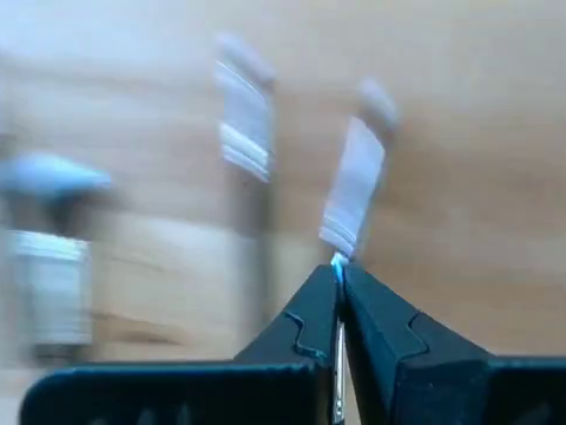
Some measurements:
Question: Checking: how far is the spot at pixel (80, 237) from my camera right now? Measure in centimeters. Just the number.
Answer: 16.7

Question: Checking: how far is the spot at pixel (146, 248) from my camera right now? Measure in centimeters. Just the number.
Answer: 16.1

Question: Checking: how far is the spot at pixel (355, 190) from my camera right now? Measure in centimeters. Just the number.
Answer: 13.7

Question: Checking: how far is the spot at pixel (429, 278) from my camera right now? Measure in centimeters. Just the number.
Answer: 13.7

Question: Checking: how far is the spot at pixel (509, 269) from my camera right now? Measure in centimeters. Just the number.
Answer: 13.0

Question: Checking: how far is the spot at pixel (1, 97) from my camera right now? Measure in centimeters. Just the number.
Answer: 16.4

